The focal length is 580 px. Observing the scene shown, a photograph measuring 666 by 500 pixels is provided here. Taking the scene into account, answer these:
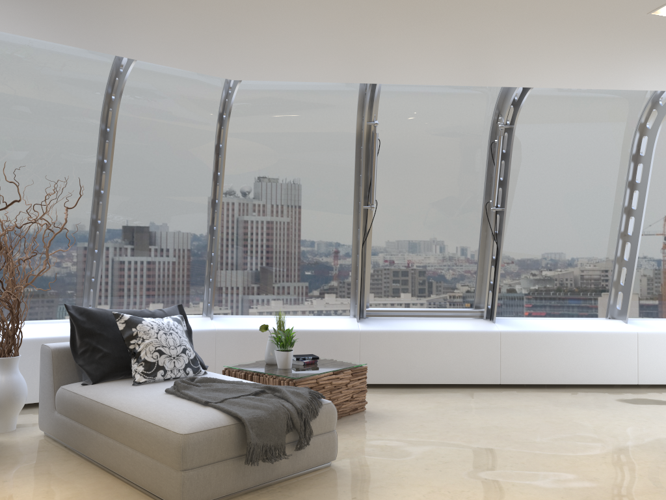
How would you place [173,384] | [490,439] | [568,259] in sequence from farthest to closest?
[568,259] → [490,439] → [173,384]

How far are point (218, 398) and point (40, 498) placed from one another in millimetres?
1076

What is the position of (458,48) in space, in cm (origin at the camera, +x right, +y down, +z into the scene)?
(92, -147, 422)

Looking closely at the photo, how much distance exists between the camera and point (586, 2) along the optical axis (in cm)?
349

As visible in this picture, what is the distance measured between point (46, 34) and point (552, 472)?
4508 mm

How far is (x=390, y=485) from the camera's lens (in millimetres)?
3418

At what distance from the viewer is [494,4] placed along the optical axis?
353 cm

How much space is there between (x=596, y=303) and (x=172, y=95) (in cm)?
531

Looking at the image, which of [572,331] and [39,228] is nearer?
[39,228]

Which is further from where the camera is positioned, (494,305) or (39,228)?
(494,305)

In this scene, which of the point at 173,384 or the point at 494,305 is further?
the point at 494,305

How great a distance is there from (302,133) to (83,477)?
395 cm

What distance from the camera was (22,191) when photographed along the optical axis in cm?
529

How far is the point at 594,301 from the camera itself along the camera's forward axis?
22.4ft

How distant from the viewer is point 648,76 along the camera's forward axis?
4.78m

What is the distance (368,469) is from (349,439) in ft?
2.16

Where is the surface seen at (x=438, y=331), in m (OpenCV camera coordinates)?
(1.15, 0.89, 6.27)

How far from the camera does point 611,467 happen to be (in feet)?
12.4

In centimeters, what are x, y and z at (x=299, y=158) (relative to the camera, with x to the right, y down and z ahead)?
(-36, -99, 627)

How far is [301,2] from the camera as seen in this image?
353 centimetres

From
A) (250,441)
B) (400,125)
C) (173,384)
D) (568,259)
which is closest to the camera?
(250,441)

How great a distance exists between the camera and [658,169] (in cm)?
647

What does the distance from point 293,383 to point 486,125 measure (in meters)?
3.53
